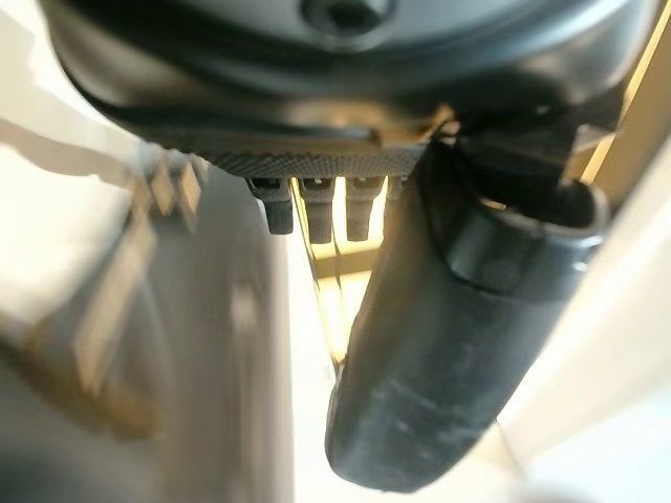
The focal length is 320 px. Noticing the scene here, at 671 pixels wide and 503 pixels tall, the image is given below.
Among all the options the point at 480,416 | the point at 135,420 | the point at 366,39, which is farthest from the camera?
the point at 135,420

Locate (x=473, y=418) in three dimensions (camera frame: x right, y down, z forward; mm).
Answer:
(27, 33, 69)

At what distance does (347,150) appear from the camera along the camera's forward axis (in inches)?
2.56

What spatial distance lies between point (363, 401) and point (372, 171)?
5.6 centimetres

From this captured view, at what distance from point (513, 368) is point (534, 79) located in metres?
0.049

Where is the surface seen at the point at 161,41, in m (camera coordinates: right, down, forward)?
(-0.027, -0.032, 0.045)

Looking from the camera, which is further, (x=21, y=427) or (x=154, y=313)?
(x=154, y=313)

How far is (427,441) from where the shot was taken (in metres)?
0.075

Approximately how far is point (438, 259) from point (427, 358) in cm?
2.3

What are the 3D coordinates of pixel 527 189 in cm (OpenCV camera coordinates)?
(2.9, -1.2, 5.2)

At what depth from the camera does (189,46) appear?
0.046 m

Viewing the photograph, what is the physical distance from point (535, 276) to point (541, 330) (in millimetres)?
11

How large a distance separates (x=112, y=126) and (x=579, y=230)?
213 millimetres

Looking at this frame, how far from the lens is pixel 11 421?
0.079 metres

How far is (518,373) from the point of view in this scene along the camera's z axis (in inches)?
2.44

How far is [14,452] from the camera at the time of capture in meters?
0.099

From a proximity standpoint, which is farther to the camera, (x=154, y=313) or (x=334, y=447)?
(x=154, y=313)

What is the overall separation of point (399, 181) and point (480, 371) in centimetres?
5.4

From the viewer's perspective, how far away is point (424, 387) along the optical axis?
2.69 inches

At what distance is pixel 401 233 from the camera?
0.060 meters

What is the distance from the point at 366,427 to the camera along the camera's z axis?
0.080 m

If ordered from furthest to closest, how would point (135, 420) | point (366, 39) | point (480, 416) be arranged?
point (135, 420)
point (480, 416)
point (366, 39)
